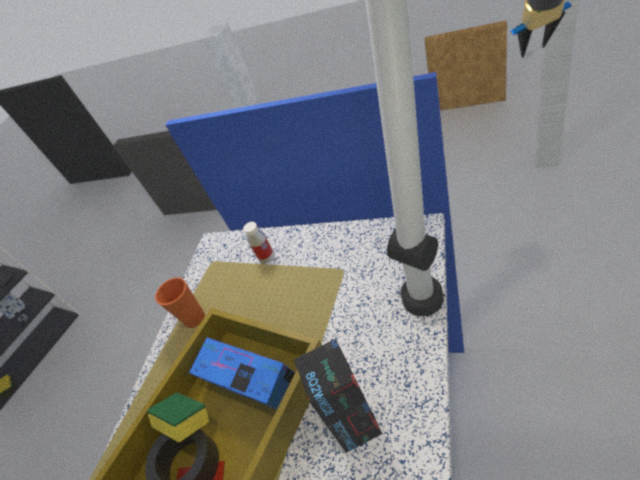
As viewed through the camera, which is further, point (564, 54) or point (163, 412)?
point (564, 54)

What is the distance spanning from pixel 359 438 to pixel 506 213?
1.687 m

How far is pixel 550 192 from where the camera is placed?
211.6cm

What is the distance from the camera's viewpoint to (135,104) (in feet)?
14.282

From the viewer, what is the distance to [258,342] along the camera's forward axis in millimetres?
912

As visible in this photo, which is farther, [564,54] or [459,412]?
[564,54]

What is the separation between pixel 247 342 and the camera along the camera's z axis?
920mm

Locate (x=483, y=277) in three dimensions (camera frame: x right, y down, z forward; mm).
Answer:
(705, 162, 1901)

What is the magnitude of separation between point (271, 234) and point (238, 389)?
1.492 feet

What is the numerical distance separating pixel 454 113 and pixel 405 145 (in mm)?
2370

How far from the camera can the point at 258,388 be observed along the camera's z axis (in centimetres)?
76.2

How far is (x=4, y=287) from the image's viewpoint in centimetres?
215.3

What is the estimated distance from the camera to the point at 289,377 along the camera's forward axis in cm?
79.6

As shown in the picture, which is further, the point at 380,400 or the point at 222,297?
the point at 222,297

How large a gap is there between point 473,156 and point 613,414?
1.451 metres

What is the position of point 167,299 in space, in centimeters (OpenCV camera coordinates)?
(-33.5, 13.1, 96.9)

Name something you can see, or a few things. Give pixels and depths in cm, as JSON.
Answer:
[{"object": "cup", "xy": [183, 304], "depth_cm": 93.1}, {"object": "sponge", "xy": [178, 416], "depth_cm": 73.4}]

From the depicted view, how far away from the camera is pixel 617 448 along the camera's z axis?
1356mm
